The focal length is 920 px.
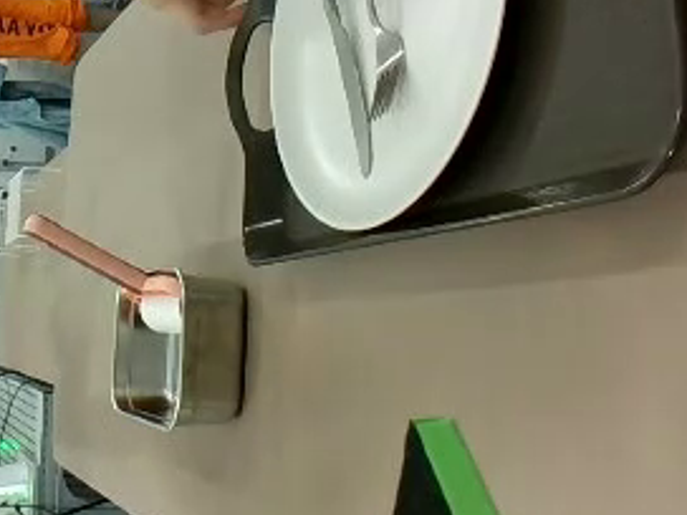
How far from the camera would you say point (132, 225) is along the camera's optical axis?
0.991m

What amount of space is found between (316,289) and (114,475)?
485 mm

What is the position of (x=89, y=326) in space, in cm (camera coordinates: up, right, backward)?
(-8.9, -31.6, -111.7)

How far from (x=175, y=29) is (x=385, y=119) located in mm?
459

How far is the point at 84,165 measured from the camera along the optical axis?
3.940 feet

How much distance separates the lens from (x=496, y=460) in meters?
0.439

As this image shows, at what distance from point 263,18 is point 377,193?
0.221m

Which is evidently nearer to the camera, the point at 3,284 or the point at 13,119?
the point at 3,284

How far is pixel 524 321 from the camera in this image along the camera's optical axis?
0.432 meters

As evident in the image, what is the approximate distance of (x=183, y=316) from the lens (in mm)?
660

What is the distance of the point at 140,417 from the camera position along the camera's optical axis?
0.750 meters

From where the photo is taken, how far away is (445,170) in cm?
48.3

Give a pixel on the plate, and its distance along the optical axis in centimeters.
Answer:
(390, 11), 52.6 centimeters

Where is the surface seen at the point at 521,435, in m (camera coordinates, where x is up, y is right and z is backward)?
(-0.084, 0.086, -0.426)

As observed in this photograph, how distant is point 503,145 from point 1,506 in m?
2.001

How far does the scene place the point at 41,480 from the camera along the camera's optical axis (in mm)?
2093

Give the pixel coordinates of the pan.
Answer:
(180, 352)

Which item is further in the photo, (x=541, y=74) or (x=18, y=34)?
(x=18, y=34)

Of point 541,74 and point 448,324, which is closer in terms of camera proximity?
point 541,74
